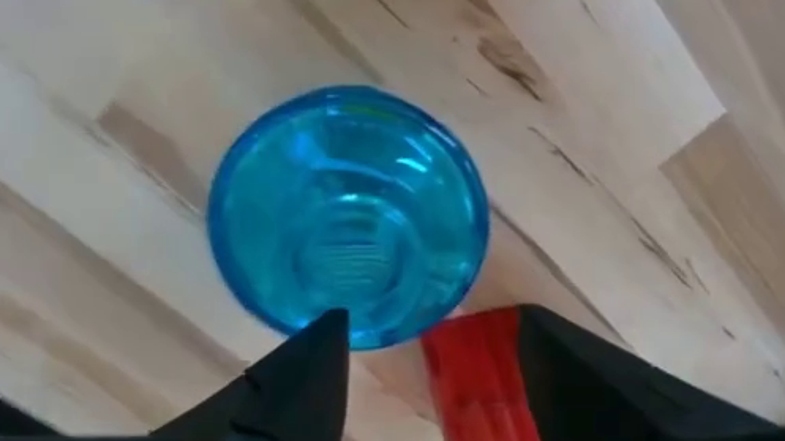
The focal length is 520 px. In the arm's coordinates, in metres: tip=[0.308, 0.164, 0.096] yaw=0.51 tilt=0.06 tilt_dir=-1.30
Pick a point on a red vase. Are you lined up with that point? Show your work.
Red vase: pixel (469, 345)
Going straight down, the gripper lands at: (433, 286)
Gap right in the image: about 0.023 m
Gap up in the image: about -0.064 m
Image right, in the arm's axes = (cos(yaw), sin(yaw)) = (cos(0.51), sin(0.51)) = (0.873, 0.488)
Image up, in the arm's axes = (-sin(yaw), cos(yaw)) = (-0.488, 0.873)
Move = gap right * image right + gap up * image up = 0.023 * (0.873, 0.488) + (-0.064) * (-0.488, 0.873) = (0.051, -0.045) m
Goal = tip + move = (0.308, 0.164) + (0.051, -0.045) = (0.359, 0.119) m
Length of the move = sqrt(0.051^2 + (-0.045)^2) = 0.068 m
Lined up (within 0.02 m)? 0.068 >= 0.02, so no
